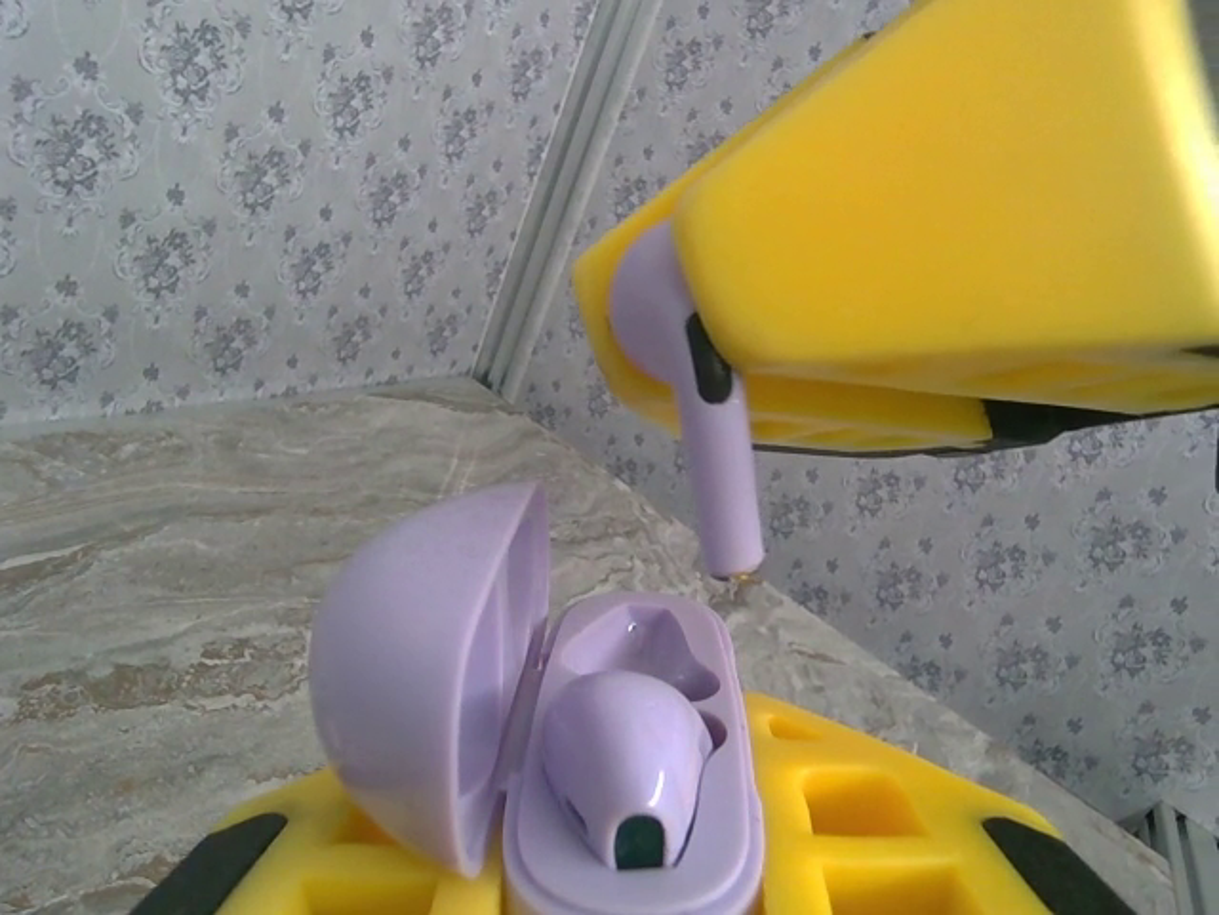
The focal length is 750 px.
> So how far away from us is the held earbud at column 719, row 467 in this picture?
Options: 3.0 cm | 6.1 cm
6.1 cm
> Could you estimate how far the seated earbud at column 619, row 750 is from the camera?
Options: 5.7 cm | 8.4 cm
5.7 cm
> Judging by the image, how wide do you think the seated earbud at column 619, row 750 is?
1.3 cm.
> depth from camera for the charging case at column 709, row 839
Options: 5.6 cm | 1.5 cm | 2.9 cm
5.6 cm
